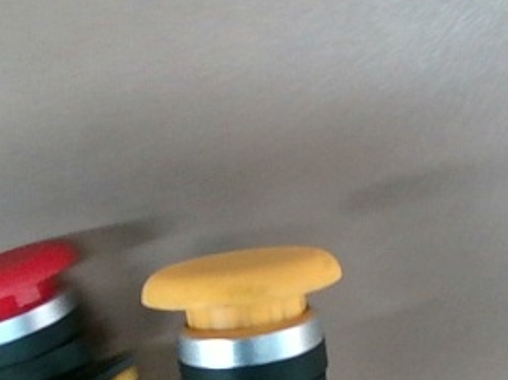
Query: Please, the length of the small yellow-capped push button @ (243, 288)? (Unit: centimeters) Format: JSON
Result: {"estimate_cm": 3.5}
